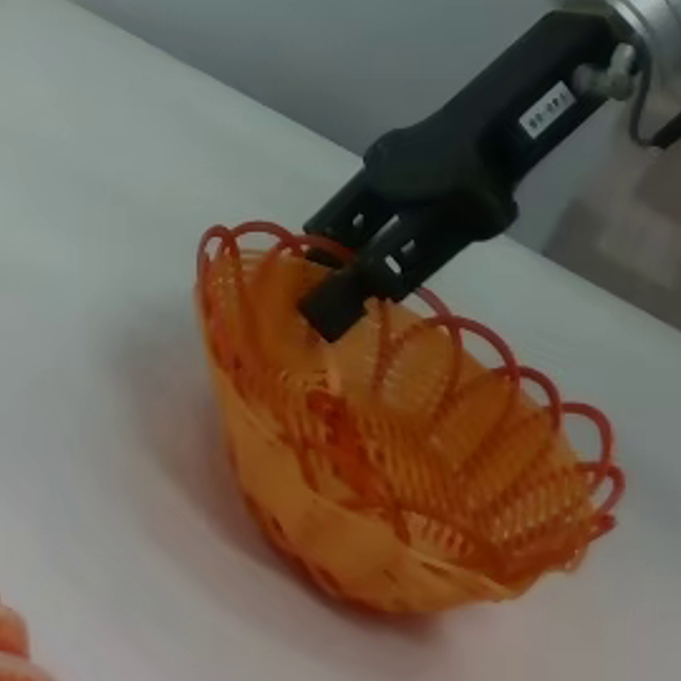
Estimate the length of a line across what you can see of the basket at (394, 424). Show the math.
Actual size ≈ 12.5 cm
Edges: (197, 303), (552, 569)
Size in pixels = √((552 - 197)² + (569 - 303)²) = 444 px
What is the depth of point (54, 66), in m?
0.78
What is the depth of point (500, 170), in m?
0.48
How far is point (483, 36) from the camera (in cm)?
88.1
